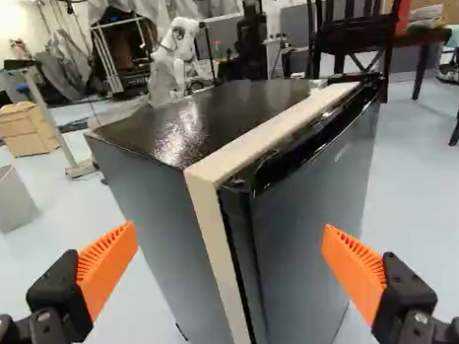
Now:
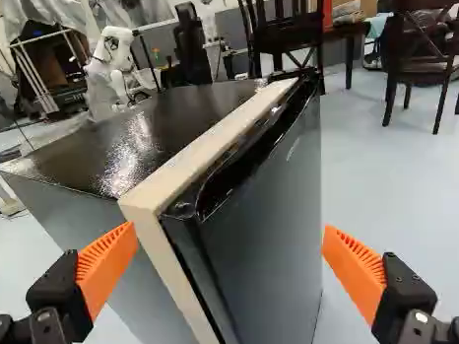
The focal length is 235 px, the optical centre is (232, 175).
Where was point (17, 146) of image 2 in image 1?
[85, 118]
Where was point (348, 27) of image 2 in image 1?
[424, 33]
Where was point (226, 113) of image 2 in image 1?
[281, 110]
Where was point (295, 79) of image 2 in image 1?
[357, 83]
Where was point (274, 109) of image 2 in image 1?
[328, 112]
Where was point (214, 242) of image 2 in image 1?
[258, 219]
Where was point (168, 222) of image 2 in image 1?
[225, 193]
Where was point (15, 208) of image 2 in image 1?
[78, 172]
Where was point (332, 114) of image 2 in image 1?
[392, 124]
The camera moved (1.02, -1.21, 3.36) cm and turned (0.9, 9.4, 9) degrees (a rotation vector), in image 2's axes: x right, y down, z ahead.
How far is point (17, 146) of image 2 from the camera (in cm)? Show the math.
Match in image 1: (85, 118)
Lens distortion: small
Without the rotation = (85, 118) rotated by (-0.9, -9.4, -9) degrees = (17, 145)
Shift in y = 145 - 146 = -1 px, too small to triangulate
Depth by eye ≈ 396.9 cm
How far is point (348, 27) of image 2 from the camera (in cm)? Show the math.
Match in image 1: (424, 33)
Lens distortion: small
Without the rotation = (424, 33) rotated by (-0.9, -9.4, -9) degrees = (345, 30)
Shift in x = 345 - 348 = -3 px, too small to triangulate
Depth by eye ≈ 202.7 cm
